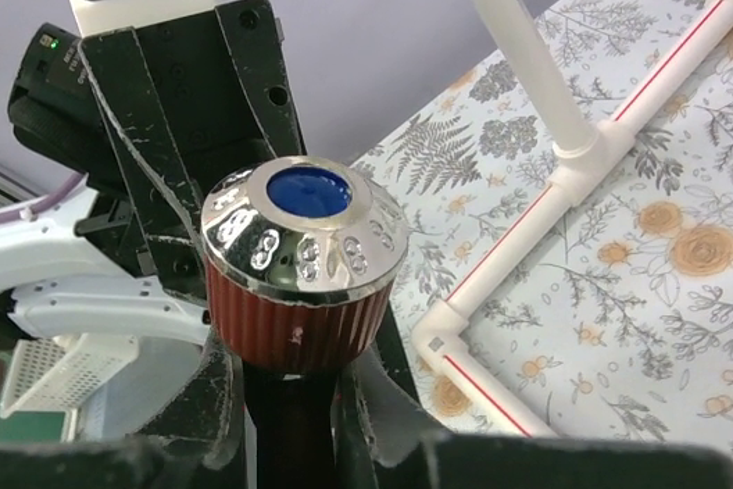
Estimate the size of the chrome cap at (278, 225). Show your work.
Physical size ≈ 3.8 cm
Edge pixels: (201, 215), (407, 244)
Size in pixels = √((407 - 201)² + (244 - 215)²) = 208 px
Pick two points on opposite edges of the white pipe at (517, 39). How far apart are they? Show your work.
Physical size ≈ 2.4 cm
Edge pixels: (501, 49), (536, 28)
Size in pixels = √((536 - 501)² + (49 - 28)²) = 41 px
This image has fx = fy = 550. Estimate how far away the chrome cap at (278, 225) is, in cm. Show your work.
Distance = focal length · physical size / size in pixels = 550 · 3.8 / 208 = 10.0 cm
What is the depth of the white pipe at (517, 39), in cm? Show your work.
Distance = focal length · physical size / size in pixels = 550 · 2.4 / 41 = 32.2 cm
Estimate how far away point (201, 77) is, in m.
0.210
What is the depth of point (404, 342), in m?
0.501
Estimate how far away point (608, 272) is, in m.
0.400
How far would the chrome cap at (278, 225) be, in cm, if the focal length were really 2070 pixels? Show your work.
Distance = focal length · physical size / size in pixels = 2070 · 3.8 / 208 = 37.8 cm
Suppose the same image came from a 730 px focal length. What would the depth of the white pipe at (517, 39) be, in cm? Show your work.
Distance = focal length · physical size / size in pixels = 730 · 2.4 / 41 = 42.7 cm
